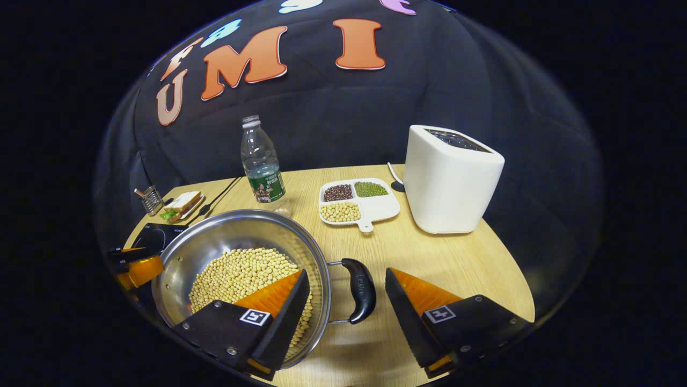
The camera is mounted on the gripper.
Q1. Which of the two, pixel (422, 160) or pixel (384, 174), is further from the camera?
A1. pixel (384, 174)

Q2. How far from the camera would you say pixel (353, 158) is in metres? Just the number.
A2. 0.585

Q3. Seen from the camera, which is farther off, pixel (253, 153) or pixel (290, 299)?
A3. pixel (253, 153)

Q4. Give me the depth of pixel (362, 151). In metres, please. Just the number.
A4. 0.573

Q5. What's the distance from my viewpoint to pixel (339, 283) in metres? Just the number.
A5. 0.195

